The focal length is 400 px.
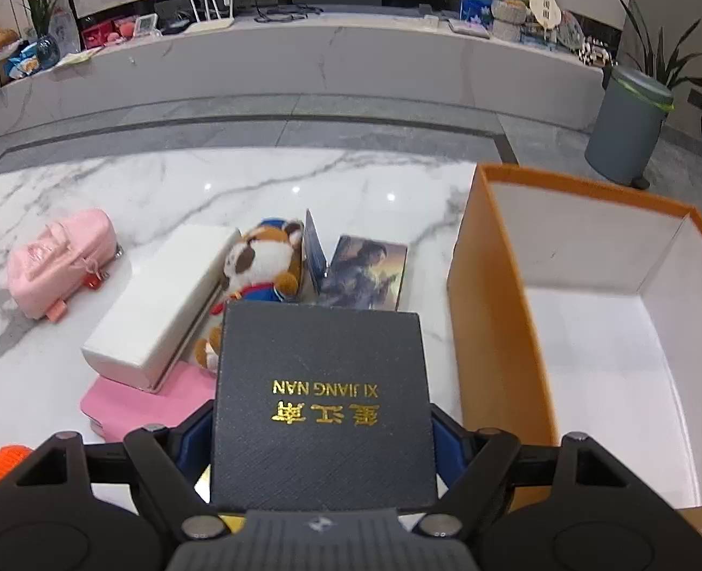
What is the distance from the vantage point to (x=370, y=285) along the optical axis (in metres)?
0.306

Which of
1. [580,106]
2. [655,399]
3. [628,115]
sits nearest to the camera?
[655,399]

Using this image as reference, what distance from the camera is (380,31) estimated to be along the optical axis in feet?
4.348

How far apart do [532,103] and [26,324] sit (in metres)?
1.727

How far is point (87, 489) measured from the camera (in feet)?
0.182

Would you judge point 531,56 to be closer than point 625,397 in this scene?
No

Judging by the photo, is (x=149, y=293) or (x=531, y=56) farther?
(x=531, y=56)

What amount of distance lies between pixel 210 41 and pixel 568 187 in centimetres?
170.6

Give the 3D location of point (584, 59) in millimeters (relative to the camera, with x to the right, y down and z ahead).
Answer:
(976, -937, 1253)

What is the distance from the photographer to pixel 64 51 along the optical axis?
150.5 centimetres

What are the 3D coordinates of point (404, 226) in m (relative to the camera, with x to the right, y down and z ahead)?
(0.054, -0.059, 0.394)

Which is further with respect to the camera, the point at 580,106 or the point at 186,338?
the point at 580,106

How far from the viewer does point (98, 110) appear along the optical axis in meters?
1.685

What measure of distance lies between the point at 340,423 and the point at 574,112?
5.760 feet

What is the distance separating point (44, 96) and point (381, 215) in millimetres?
2365

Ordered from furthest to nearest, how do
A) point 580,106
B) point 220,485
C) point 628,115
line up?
1. point 580,106
2. point 628,115
3. point 220,485

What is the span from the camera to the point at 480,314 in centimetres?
24.0

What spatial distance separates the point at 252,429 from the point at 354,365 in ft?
0.112

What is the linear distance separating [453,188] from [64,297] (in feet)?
1.403

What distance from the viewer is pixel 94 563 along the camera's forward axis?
1.44 inches

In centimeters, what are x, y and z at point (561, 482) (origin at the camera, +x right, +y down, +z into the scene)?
(4.3, 3.8, 6.5)

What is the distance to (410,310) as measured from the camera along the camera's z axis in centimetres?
32.7

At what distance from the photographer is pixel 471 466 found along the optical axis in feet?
0.248
